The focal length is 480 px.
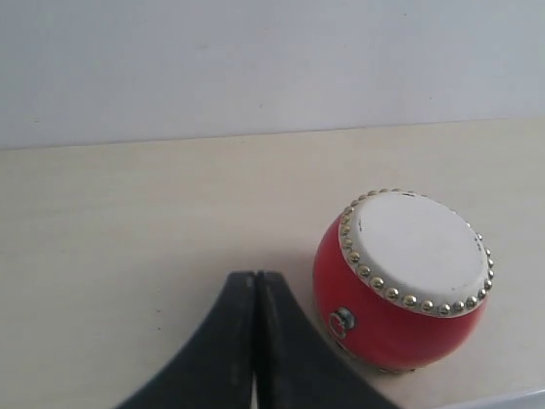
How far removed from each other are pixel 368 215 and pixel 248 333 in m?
0.335

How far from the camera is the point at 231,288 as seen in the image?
10.6 centimetres

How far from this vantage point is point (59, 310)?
41.7cm

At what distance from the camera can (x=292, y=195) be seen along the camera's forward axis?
577 millimetres

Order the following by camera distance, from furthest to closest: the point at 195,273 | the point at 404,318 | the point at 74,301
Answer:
the point at 195,273, the point at 74,301, the point at 404,318

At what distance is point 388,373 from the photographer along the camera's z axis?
0.435m

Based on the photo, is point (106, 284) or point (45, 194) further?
point (45, 194)

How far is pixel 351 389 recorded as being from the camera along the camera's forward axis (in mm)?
72

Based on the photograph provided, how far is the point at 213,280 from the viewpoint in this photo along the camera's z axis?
1.538ft

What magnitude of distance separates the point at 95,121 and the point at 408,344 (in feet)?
1.367

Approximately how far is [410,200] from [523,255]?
0.726ft

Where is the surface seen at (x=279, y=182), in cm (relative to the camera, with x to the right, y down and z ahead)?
(0.8, -2.7, 59.1)

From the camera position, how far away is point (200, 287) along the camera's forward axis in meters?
0.461

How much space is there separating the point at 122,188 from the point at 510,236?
45.9 centimetres

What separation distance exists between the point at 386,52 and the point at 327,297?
36.7cm

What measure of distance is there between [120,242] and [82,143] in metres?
0.168

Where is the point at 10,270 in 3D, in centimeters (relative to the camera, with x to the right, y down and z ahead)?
(-23.8, 6.0, 43.6)

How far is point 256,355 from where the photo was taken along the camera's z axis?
10.1cm

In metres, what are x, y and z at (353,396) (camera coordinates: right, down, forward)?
(0.011, 0.027, 0.070)

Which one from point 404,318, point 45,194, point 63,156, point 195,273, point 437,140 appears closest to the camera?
point 404,318

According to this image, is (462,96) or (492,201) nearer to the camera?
(492,201)

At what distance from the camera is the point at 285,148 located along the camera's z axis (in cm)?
64.4

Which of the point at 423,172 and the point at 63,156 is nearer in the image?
the point at 63,156
